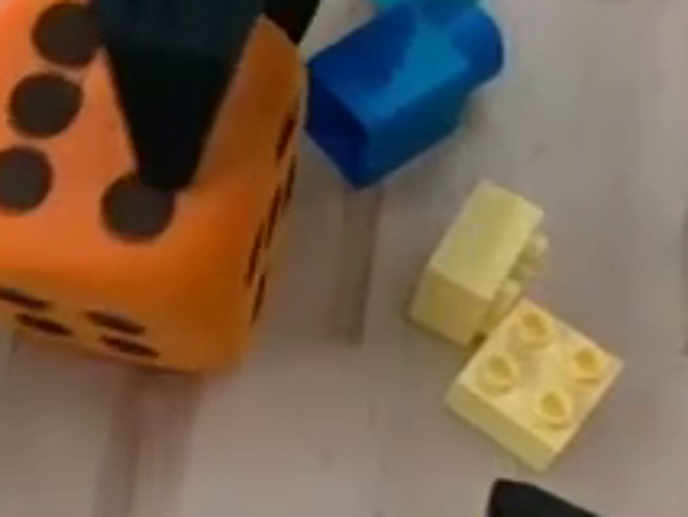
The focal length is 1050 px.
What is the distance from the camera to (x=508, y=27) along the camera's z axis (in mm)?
363

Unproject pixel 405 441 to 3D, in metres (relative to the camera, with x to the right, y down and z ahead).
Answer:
(0.016, 0.050, 0.293)

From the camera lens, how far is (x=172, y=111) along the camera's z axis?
0.219 m

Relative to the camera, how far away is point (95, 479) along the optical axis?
10.99 inches

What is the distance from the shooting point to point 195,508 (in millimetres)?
278

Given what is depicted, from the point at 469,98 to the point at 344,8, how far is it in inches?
2.10

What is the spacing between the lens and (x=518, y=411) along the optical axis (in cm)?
27.9

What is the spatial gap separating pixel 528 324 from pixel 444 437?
1.49 inches

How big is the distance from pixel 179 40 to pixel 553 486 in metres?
0.159

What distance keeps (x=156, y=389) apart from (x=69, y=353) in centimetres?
2.8

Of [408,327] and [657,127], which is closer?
[408,327]

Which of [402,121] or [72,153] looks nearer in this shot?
[72,153]

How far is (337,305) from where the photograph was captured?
0.310 meters

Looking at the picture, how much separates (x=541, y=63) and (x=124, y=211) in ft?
0.564

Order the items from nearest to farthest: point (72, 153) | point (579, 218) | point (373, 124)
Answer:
point (72, 153) → point (373, 124) → point (579, 218)

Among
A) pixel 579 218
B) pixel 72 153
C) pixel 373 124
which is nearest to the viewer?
pixel 72 153

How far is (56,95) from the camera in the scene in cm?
24.3

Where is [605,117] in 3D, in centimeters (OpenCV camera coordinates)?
(7.8, -4.2, 34.9)

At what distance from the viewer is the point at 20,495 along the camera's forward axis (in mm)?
275

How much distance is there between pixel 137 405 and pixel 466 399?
0.090 m

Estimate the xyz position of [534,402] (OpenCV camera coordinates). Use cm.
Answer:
(4.7, 3.7, 28.0)

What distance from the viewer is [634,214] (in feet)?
1.092

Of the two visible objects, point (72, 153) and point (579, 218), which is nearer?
point (72, 153)
